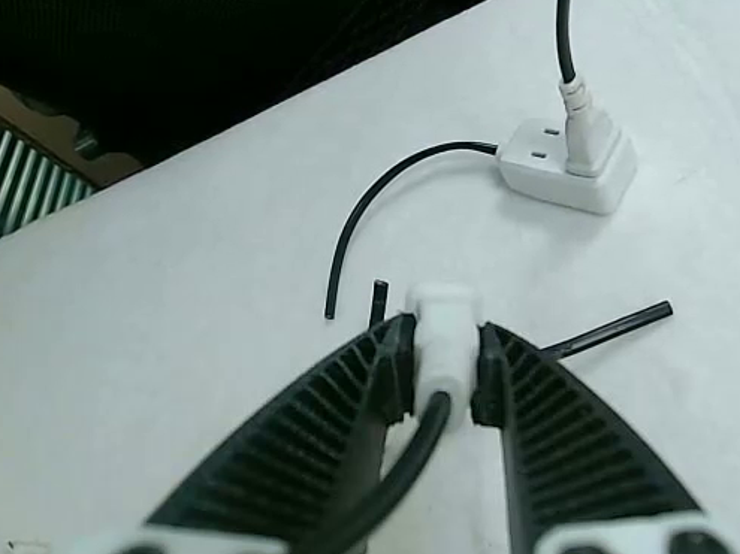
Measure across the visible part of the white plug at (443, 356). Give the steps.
Physical size ≈ 1.2 cm
Opposite edges: (416, 356), (477, 356)
Size in the image = 477 - 416 = 61 px
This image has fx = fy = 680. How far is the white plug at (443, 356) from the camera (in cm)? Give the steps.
Distance = focal length · physical size / size in the image = 680 · 1.2 / 61 = 13.4 cm
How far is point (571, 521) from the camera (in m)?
0.084
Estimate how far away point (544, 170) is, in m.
0.258
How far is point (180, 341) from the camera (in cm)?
32.5
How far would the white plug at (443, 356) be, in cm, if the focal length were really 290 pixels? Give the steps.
Distance = focal length · physical size / size in the image = 290 · 1.2 / 61 = 5.7 cm
